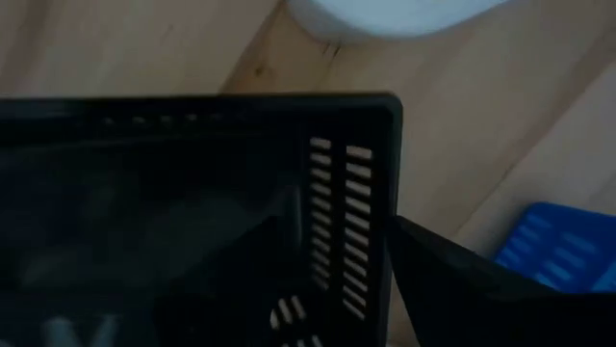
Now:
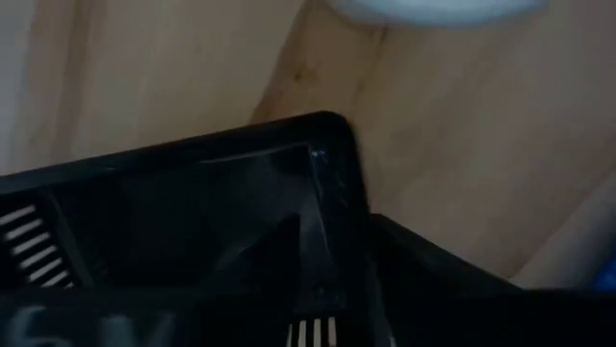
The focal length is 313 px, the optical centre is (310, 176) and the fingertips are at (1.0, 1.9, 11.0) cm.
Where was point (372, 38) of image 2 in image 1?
[325, 52]
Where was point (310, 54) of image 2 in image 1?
[272, 54]
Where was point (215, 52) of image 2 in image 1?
[187, 34]
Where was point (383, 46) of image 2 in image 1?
[335, 60]
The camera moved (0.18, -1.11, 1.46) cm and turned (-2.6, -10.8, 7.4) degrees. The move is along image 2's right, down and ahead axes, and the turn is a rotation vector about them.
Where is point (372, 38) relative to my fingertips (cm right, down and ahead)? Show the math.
Match in image 1: (325, 52)
Lens distortion: small
With the camera's turn undone = (325, 52) rotated by (2.6, 10.8, -7.4) degrees = (368, 27)
Shift in y = 27 - 38 = -11 px
Pixels from centre = 27 - 176 = -149 px
Depth = (focal length * move down - pixels from centre * move ahead) / shift = (313 * (-1.11) - (-149) * 1.46) / (-11) = (-347.43 - (-217.54)) / (-11) = -129.89 / (-11) = 11.8 cm
Right of the camera = (x - centre x) * depth / focal length = (372 - 310) * 11.8 / 313 = 2.3 cm
Down from the camera = (y - centre y) * depth / focal length = (38 - 176) * 11.8 / 313 = -5.2 cm
From the fingertips = (right, down, depth) - fingertips = (2.3, -5.2, 11.8) - (1.0, 1.9, 11.0) = (1.3, -7.1, 0.8) cm
Is that point where the fingertips would close? no
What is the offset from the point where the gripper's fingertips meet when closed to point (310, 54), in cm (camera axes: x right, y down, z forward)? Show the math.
Match in image 1: (272, 54)
Lens distortion: small
With the camera's turn undone = (272, 54) rotated by (2.6, 10.8, -7.4) degrees = (314, 41)
Shift in y = 41 - 54 = -13 px
Pixels from centre = 41 - 176 = -135 px
Depth = (focal length * move down - pixels from centre * move ahead) / shift = (313 * (-1.11) - (-135) * 1.46) / (-13) = (-347.43 - (-197.1)) / (-13) = -150.33 / (-13) = 11.6 cm
Right of the camera = (x - centre x) * depth / focal length = (310 - 310) * 11.6 / 313 = 0.0 cm
Down from the camera = (y - centre y) * depth / focal length = (54 - 176) * 11.6 / 313 = -4.5 cm
From the fingertips = (right, down, depth) - fingertips = (0.0, -4.5, 11.6) - (1.0, 1.9, 11.0) = (-1.0, -6.4, 0.6) cm
Is that point where the fingertips would close? no
